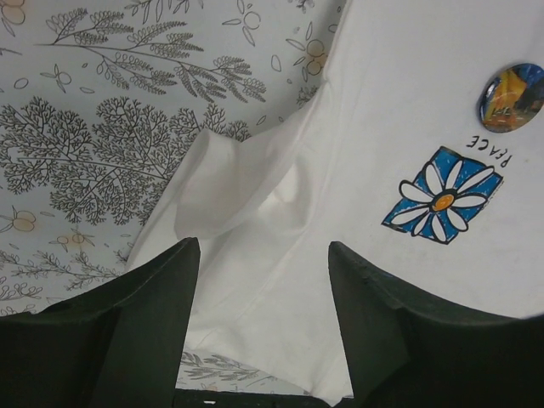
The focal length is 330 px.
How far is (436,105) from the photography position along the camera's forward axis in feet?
0.690

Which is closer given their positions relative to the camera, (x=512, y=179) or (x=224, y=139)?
(x=224, y=139)

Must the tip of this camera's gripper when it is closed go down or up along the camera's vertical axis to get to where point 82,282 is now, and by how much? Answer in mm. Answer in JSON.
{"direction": "down", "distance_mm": 34}

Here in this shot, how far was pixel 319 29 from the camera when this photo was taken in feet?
0.572

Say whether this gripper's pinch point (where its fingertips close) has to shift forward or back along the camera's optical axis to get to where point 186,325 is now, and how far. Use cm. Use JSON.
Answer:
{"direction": "back", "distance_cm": 1.9}

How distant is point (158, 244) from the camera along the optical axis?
0.730ft

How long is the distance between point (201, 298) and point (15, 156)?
0.148 meters

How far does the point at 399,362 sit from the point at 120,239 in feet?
0.623

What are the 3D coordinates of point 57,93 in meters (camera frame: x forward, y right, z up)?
(0.166, -0.105, 0.057)

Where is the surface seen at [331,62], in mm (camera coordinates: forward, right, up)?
(182, 37, 79)

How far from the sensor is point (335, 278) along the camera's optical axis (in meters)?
0.134

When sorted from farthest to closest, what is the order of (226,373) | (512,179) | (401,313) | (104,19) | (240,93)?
1. (226,373)
2. (512,179)
3. (240,93)
4. (104,19)
5. (401,313)

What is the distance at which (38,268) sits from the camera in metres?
0.214

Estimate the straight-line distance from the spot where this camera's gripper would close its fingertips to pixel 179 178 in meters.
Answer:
0.080

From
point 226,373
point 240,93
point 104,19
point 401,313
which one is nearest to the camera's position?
point 401,313

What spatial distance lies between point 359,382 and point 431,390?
4.3 cm

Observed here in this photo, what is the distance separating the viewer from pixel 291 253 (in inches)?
9.81

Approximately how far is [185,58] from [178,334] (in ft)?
0.433

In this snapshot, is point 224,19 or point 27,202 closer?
point 224,19

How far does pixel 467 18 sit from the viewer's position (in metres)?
0.186

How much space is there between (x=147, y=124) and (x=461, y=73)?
190 millimetres

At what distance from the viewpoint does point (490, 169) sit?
0.247m

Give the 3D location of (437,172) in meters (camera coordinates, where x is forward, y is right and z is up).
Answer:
(0.237, 0.123, 0.024)

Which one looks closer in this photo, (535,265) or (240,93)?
(240,93)

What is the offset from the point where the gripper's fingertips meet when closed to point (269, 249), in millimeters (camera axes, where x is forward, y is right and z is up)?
(87, 5, -12)

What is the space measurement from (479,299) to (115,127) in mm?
355

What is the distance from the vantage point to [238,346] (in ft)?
0.954
